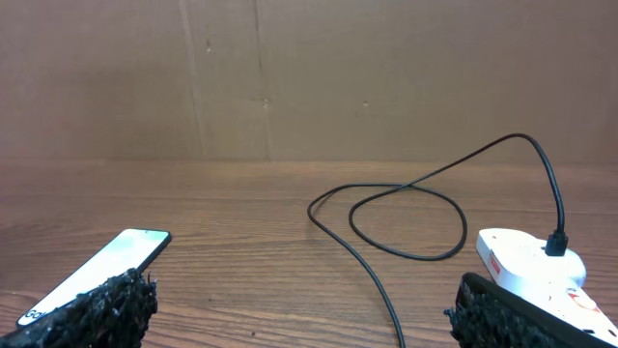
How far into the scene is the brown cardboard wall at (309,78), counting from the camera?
approximately 58.4 centimetres
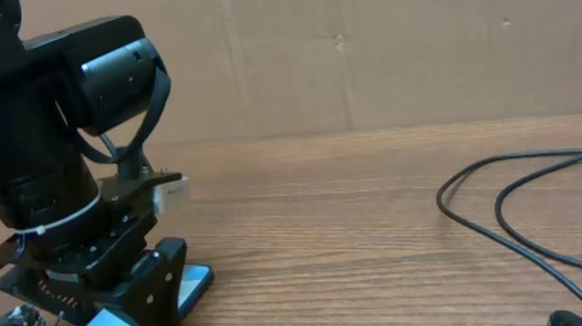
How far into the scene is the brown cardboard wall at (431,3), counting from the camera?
approximately 55.3 centimetres
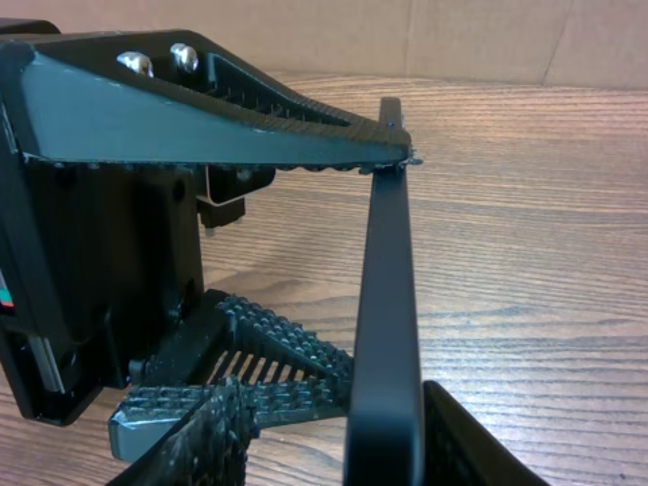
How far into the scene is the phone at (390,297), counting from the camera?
approximately 7.4 centimetres
